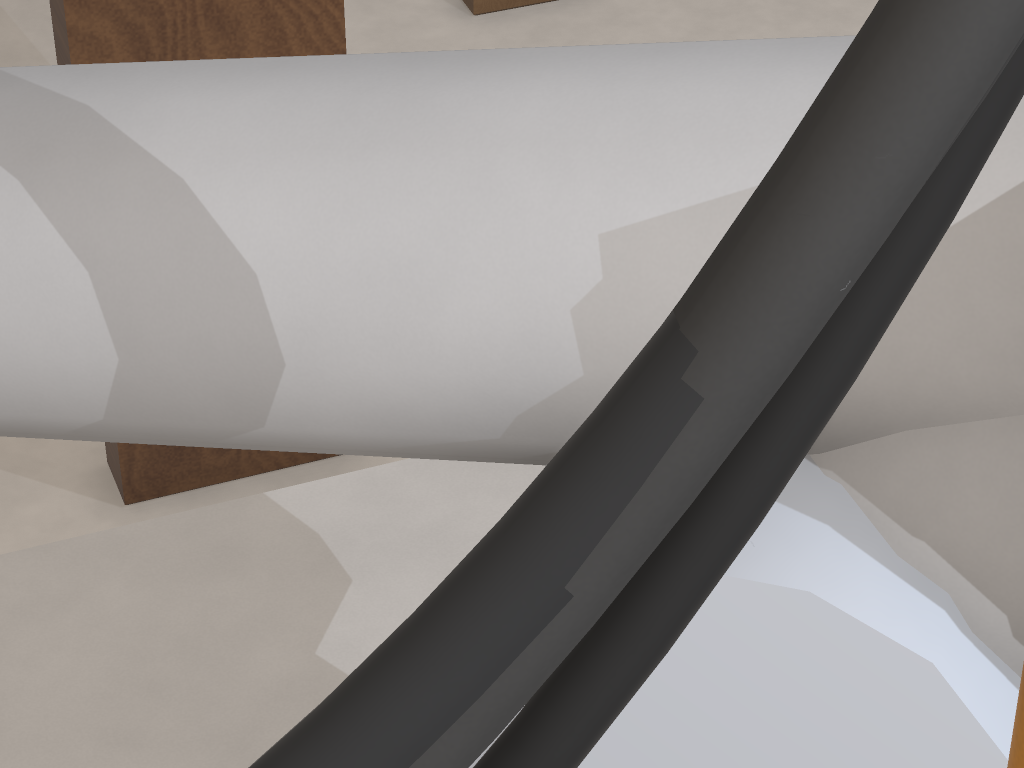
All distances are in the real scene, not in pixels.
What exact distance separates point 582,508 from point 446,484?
0.489 metres

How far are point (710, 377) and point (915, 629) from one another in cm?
16.8

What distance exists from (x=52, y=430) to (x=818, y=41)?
0.184 m

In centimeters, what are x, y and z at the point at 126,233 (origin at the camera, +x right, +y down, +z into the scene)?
(-7.2, -2.8, 47.8)

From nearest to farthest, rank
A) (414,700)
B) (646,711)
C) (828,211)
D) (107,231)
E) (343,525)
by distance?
(828,211) → (414,700) → (646,711) → (107,231) → (343,525)

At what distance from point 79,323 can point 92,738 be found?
204 millimetres

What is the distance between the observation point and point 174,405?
491mm

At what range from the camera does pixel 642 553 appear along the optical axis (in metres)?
0.262

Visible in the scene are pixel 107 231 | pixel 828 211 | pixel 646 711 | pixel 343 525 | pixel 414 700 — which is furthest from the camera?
pixel 343 525

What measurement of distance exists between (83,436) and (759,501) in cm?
28.2

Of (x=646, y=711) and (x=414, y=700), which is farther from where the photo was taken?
(x=646, y=711)

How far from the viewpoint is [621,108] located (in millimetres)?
437

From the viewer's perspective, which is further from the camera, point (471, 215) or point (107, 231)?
point (107, 231)

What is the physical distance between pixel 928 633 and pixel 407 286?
110mm

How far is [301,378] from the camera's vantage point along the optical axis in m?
0.469

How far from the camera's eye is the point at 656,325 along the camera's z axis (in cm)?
42.7

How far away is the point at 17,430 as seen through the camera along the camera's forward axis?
530mm

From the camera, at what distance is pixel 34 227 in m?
0.489

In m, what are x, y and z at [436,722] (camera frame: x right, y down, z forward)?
(-0.008, 0.035, 0.266)

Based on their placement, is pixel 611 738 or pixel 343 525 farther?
pixel 343 525

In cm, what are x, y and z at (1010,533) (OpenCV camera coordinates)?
(8.0, 2.4, 40.9)

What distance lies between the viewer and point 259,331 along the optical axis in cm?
46.8

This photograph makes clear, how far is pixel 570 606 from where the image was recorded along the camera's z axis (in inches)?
10.33
